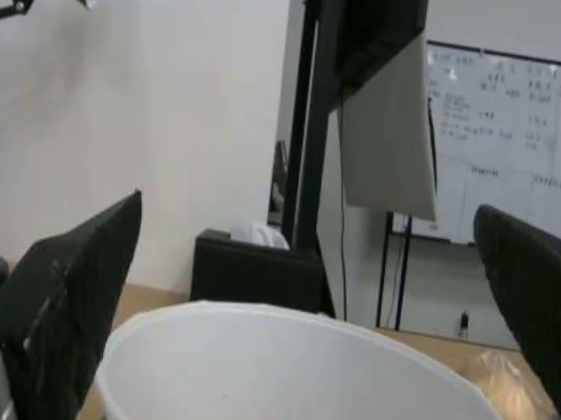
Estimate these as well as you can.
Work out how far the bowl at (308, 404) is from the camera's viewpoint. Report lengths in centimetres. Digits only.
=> 34.4
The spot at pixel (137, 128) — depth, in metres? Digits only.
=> 0.765
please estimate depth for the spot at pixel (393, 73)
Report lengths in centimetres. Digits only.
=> 172.4
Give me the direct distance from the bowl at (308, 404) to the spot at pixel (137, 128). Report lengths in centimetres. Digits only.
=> 55.4
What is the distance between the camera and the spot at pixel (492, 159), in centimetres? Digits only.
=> 280.4
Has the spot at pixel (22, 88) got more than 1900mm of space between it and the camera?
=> No.
